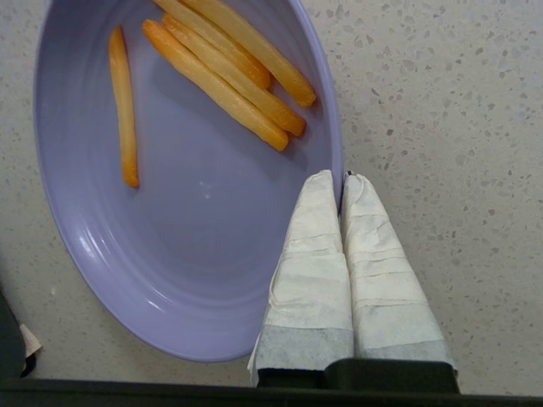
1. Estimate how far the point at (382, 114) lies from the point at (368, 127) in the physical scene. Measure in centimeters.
approximately 0.9 centimetres
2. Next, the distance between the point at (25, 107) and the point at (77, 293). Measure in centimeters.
approximately 14.0 centimetres
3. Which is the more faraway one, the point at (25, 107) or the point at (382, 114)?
the point at (25, 107)
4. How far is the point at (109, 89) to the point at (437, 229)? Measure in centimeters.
approximately 20.3 centimetres
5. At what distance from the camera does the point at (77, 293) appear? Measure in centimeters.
approximately 29.5 centimetres
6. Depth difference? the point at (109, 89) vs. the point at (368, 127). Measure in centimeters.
approximately 3.1 centimetres
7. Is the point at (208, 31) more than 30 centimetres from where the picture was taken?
nope
